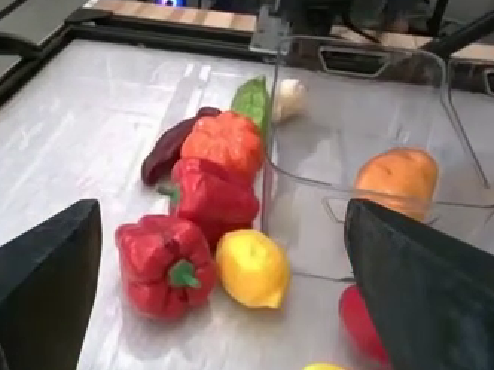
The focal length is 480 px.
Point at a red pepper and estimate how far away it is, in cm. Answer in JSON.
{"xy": [168, 269], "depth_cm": 33.7}
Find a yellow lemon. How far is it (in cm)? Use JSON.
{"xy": [252, 259], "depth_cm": 35.1}
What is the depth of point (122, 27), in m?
0.78
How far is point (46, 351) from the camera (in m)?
0.07
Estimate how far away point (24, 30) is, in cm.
272.0
